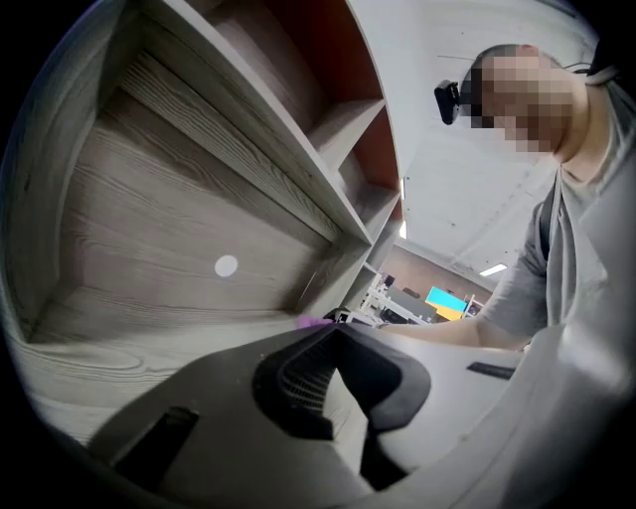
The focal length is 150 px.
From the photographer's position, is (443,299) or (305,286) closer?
(305,286)

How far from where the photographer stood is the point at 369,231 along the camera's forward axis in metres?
0.472

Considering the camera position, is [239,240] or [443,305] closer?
[239,240]

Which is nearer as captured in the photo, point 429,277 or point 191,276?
point 191,276

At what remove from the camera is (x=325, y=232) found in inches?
17.58

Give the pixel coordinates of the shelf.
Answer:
(180, 190)

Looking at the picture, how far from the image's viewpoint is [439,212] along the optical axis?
249.8cm

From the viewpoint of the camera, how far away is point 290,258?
40.9 centimetres

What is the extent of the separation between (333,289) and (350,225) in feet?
0.725

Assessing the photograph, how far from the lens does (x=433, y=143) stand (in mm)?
1391

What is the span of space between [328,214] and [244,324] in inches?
13.79

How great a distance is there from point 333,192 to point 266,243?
0.189 meters

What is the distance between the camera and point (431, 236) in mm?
3462

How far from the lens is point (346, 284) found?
0.461 m

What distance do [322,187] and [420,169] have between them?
2.567 m

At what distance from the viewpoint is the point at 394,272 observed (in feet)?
15.512

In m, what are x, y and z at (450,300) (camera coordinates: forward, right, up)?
(3.470, 3.702, -1.414)

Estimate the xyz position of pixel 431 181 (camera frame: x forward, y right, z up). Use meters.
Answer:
(1.987, 1.761, 1.148)

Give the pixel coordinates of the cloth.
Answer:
[315, 321]
